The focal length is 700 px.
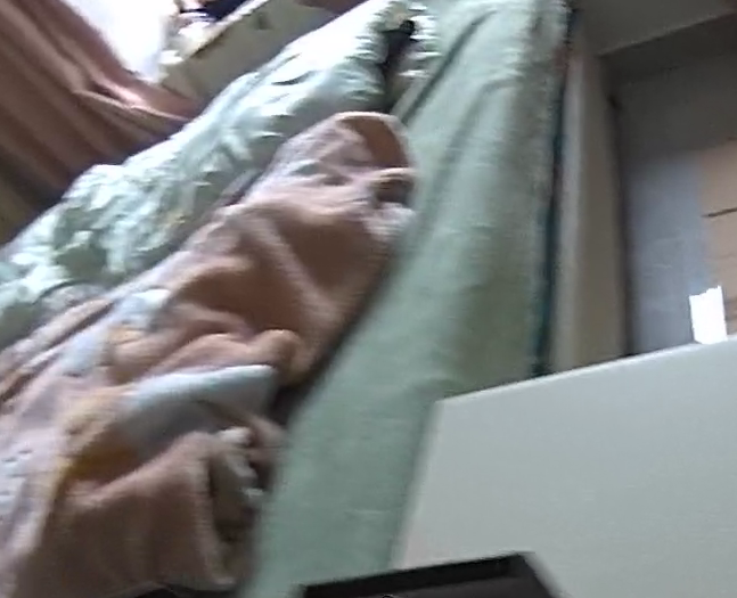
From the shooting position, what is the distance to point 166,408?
445 mm

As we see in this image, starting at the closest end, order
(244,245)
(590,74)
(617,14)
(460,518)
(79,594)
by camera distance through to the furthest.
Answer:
(460,518)
(79,594)
(244,245)
(590,74)
(617,14)

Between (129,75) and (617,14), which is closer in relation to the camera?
(617,14)

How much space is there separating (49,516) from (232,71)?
1.718 m

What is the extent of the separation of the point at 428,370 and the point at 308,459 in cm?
9.6

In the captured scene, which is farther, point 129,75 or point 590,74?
point 129,75

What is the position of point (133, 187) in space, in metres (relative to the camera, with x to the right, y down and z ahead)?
(-0.415, -0.214, 1.207)

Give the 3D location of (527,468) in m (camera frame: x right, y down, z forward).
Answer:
(0.078, 0.081, 0.328)

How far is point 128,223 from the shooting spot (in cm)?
110.4

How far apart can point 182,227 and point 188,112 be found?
119.0 cm

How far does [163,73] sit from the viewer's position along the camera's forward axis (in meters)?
2.019

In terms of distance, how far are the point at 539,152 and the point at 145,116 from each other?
4.884ft

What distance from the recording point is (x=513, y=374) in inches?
20.45

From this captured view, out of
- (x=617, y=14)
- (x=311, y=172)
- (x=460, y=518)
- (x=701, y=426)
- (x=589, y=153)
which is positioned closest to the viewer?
(x=701, y=426)

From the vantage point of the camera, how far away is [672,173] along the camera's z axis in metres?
1.256

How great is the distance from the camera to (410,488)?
36.9 centimetres

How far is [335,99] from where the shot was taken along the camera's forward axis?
850mm

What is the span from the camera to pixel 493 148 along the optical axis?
69.3cm

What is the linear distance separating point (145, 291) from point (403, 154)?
11.34 inches

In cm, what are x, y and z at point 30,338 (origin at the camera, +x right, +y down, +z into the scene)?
(-57.7, 4.4, 110.7)

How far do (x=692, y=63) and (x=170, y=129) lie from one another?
1.421 metres

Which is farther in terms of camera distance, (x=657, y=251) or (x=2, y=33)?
(x=2, y=33)

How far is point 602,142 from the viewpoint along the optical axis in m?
1.187
